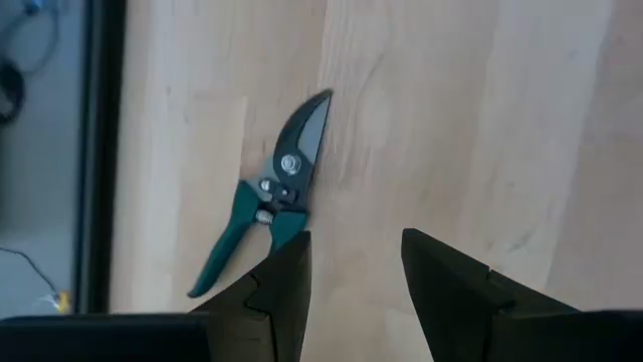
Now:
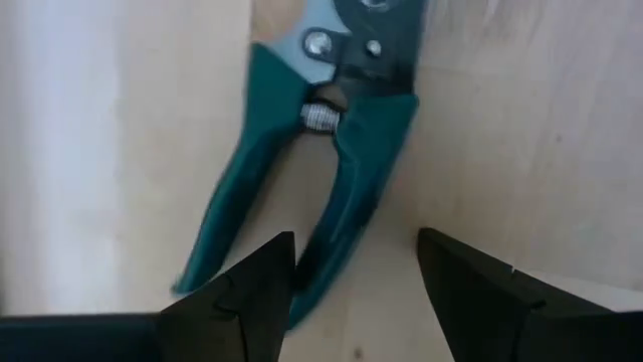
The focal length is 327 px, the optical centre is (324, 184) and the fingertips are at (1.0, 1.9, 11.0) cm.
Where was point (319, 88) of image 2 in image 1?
[265, 204]
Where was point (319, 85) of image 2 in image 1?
[266, 203]
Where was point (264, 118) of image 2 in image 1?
[239, 217]
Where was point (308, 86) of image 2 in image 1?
[261, 203]
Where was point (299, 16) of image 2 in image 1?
[259, 172]
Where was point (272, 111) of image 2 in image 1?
[243, 213]
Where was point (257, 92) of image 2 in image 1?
[237, 204]
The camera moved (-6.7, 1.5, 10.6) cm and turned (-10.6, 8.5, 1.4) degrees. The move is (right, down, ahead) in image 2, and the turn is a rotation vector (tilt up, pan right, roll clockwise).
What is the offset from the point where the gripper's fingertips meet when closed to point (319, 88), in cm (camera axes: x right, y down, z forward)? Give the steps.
In image 1: (265, 204)
Lens distortion: small
With the camera's turn undone = (265, 204) rotated by (10.6, -8.5, -1.4) degrees = (212, 145)
Disparity in x = 212 - 319 = -107 px
Pixels from centre = 212 - 324 = -112 px
Depth = (focal length · move right - pixels from centre · move ahead) / disparity = (327 · (-6.7) - (-112) · 10.6) / (-107) = (-2190.9 - (-1187.2)) / (-107) = -1003.7 / (-107) = 9.4 cm
Right of the camera = (x - centre x) · depth / focal length = (319 - 324) · 9.4 / 327 = -0.1 cm
Down from the camera = (y - centre y) · depth / focal length = (88 - 184) · 9.4 / 327 = -2.8 cm
Offset = (right, down, depth) - fingertips = (-0.1, -2.8, 9.4) - (1.0, 1.9, 11.0) = (-1.1, -4.7, -1.6) cm
Between the fingers? no
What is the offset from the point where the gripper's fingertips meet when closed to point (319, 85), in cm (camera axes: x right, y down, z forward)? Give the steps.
In image 1: (266, 203)
Lens distortion: small
With the camera's turn undone = (266, 203) rotated by (10.6, -8.5, -1.4) degrees = (213, 144)
Disparity in x = 213 - 319 = -106 px
Pixels from centre = 213 - 324 = -111 px
Depth = (focal length · move right - pixels from centre · move ahead) / disparity = (327 · (-6.7) - (-111) · 10.6) / (-106) = (-2190.9 - (-1176.6)) / (-106) = -1014.3 / (-106) = 9.6 cm
Right of the camera = (x - centre x) · depth / focal length = (319 - 324) · 9.6 / 327 = -0.1 cm
Down from the camera = (y - centre y) · depth / focal length = (85 - 184) · 9.6 / 327 = -2.9 cm
Offset = (right, down, depth) - fingertips = (-0.1, -2.9, 9.6) - (1.0, 1.9, 11.0) = (-1.1, -4.8, -1.4) cm
Between the fingers? no
